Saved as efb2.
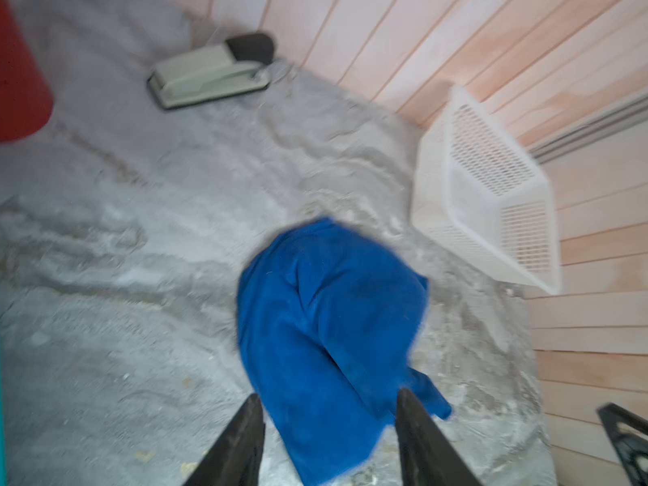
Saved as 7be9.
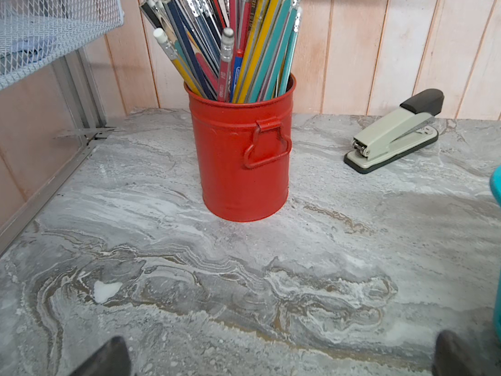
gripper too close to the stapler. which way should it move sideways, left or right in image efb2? Right
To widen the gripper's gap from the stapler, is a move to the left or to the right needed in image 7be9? Left
